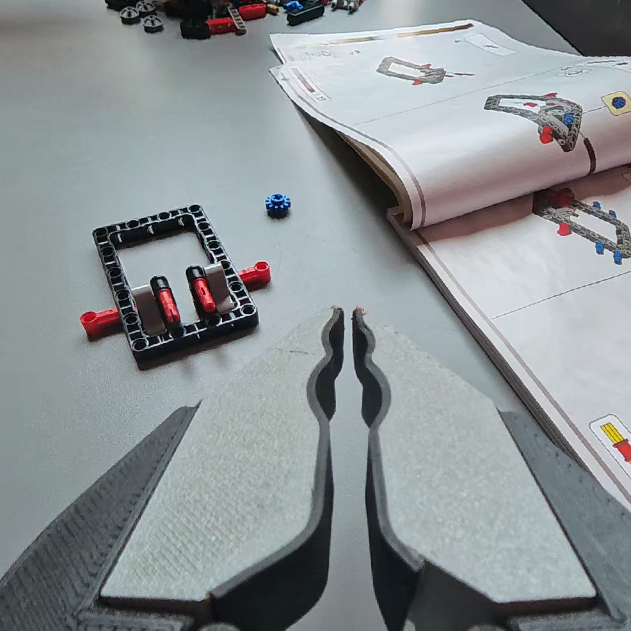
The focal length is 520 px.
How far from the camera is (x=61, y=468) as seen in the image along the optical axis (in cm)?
19.2

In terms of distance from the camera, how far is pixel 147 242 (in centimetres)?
27.8

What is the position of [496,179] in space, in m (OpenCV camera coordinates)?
(0.096, -0.069, 0.271)

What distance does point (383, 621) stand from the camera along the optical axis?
151 millimetres

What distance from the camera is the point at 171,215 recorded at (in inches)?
11.06

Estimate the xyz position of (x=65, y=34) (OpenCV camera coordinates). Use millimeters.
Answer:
(-196, -220, 451)

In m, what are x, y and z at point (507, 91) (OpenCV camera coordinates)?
(0.121, -0.136, 0.324)

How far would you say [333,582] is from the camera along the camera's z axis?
0.161 m

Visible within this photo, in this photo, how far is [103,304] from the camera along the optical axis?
0.816 ft

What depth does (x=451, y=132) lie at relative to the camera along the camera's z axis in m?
0.281

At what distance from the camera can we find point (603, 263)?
0.258 meters

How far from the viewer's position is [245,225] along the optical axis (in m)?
0.288
